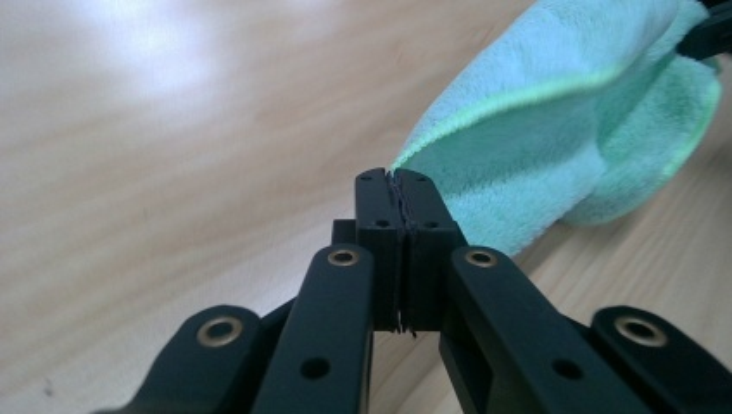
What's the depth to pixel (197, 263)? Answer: 0.184 metres
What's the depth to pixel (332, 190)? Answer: 0.222 metres
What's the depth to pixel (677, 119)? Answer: 0.220 metres
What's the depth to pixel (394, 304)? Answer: 0.089 metres
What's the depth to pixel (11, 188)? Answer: 0.189 metres
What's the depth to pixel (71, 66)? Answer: 0.243 metres
